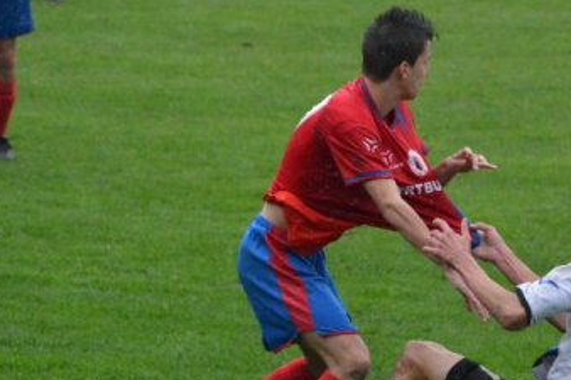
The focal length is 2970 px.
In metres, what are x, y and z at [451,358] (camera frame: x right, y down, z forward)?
(0.59, 0.60, 10.62)

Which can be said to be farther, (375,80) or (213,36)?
(213,36)

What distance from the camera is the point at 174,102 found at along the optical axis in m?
24.1

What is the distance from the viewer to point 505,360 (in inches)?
585

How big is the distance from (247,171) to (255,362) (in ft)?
20.5

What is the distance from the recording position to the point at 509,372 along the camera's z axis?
14.5m

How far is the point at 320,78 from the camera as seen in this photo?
25.5 metres

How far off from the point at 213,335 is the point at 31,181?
5130mm

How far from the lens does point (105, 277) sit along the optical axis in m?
16.8

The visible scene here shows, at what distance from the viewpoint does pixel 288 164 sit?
36.9 feet

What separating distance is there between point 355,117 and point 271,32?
18.0m

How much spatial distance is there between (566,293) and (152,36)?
61.3 feet

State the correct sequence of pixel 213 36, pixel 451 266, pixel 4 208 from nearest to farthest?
pixel 451 266 < pixel 4 208 < pixel 213 36

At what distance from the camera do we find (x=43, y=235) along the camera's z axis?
1810 centimetres

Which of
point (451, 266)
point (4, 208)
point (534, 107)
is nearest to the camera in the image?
point (451, 266)

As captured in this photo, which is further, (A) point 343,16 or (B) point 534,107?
(A) point 343,16

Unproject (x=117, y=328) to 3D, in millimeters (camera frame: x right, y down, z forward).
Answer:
(-862, 711, 15290)

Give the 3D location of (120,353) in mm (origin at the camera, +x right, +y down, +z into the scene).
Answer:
(-806, 802, 14585)

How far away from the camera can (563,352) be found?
10.3 meters

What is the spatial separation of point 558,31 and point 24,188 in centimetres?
1055

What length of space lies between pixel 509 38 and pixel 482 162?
1739cm

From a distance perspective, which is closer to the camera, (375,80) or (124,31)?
(375,80)

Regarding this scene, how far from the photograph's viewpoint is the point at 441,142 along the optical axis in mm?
21882
